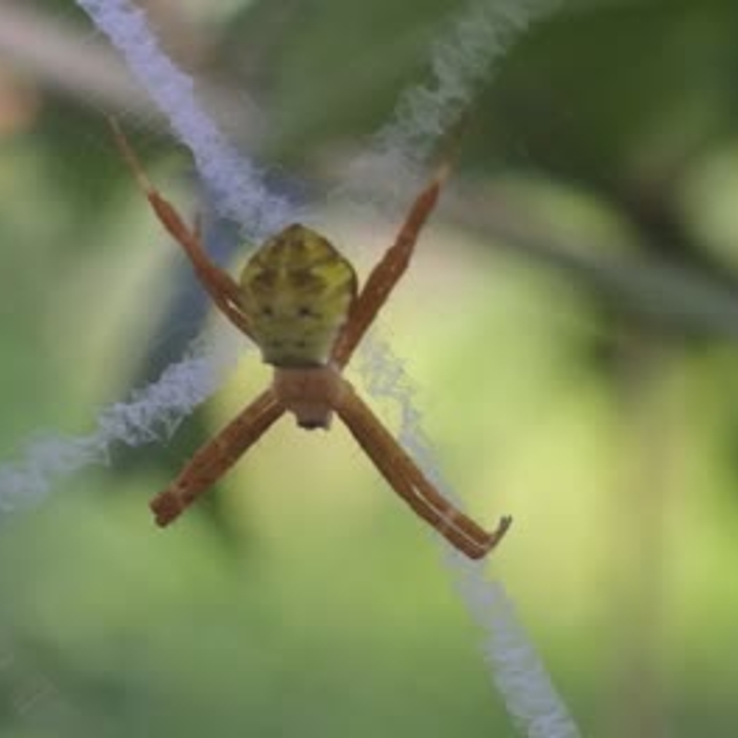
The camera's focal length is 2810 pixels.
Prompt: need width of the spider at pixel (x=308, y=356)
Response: Close to 2.1 centimetres.

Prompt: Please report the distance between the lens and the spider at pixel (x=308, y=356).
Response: Looks like 14.2 centimetres.

